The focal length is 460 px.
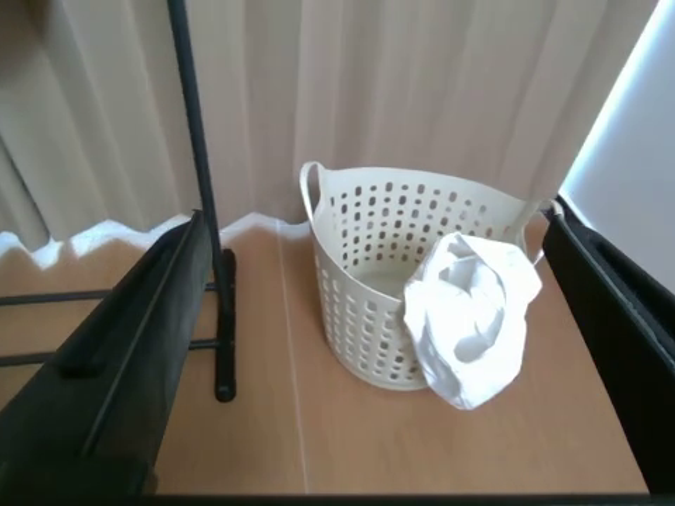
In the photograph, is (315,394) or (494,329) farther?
(315,394)

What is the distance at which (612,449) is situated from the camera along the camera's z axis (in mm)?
890

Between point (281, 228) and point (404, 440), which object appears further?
point (281, 228)

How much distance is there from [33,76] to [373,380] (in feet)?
2.970

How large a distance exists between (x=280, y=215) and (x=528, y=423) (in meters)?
0.787

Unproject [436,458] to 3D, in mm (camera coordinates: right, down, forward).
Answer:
(188, 390, 856)

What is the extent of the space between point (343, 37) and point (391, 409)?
0.775 meters

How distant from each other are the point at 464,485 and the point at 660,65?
992mm

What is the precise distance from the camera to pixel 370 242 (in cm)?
107.0

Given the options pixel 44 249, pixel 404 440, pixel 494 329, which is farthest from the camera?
pixel 44 249

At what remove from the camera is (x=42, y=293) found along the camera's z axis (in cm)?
106.7

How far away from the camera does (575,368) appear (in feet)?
3.352

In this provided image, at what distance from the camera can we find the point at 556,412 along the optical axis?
940mm

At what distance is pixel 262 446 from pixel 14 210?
76.1 centimetres

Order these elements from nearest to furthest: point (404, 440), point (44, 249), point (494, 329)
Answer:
1. point (494, 329)
2. point (404, 440)
3. point (44, 249)

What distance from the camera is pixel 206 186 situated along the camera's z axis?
783 millimetres

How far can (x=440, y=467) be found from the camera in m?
0.843

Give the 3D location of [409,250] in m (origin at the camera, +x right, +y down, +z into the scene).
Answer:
(0.175, -0.005, 1.096)

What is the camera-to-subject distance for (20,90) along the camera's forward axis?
0.897 meters

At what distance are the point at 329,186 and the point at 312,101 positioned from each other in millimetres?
242

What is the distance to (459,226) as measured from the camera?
1.007 metres

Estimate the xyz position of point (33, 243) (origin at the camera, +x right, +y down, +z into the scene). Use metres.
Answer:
(-0.733, -0.022, 1.102)

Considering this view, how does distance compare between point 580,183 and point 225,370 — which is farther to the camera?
point 580,183
